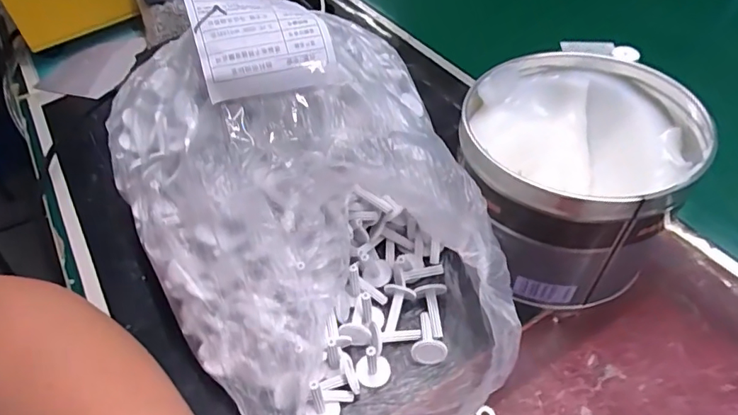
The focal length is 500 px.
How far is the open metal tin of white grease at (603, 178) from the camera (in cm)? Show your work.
Edge pixels: (581, 44), (581, 309)
Physical size ~ 16.7 cm
Size in pixels = 309 - 44 = 265 px
Depth = focal length * physical size / size in pixels = 500 * 16.7 / 265 = 31.5 cm
